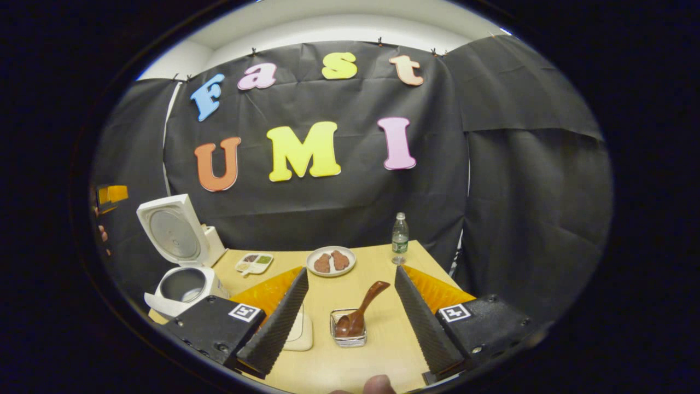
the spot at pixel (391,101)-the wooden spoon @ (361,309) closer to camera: The wooden spoon @ (361,309)
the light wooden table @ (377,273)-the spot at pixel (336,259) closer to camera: The light wooden table @ (377,273)
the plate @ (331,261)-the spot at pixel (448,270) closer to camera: The plate @ (331,261)
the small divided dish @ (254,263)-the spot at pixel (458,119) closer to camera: The small divided dish @ (254,263)
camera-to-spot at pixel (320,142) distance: 808 millimeters
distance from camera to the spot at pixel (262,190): 806 millimeters
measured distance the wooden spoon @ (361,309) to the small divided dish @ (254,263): 559 millimeters
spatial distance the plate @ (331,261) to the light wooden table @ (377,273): 200 millimeters
